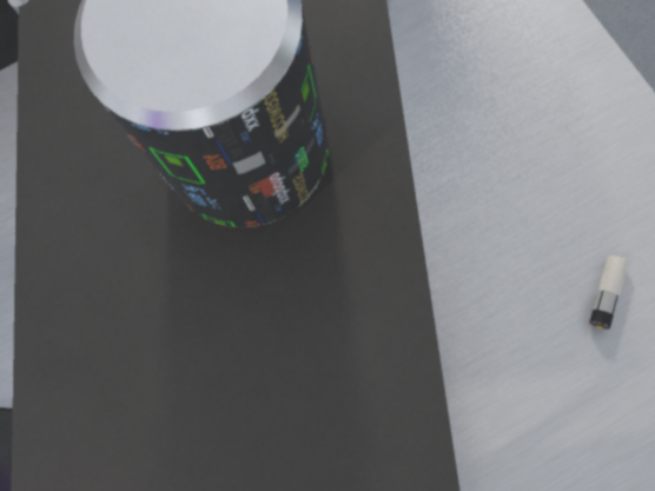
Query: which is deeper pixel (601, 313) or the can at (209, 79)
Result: pixel (601, 313)
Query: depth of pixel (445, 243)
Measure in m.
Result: approximately 0.542 m
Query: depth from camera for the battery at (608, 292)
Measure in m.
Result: approximately 0.508 m
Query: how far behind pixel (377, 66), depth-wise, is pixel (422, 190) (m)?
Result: approximately 0.211 m
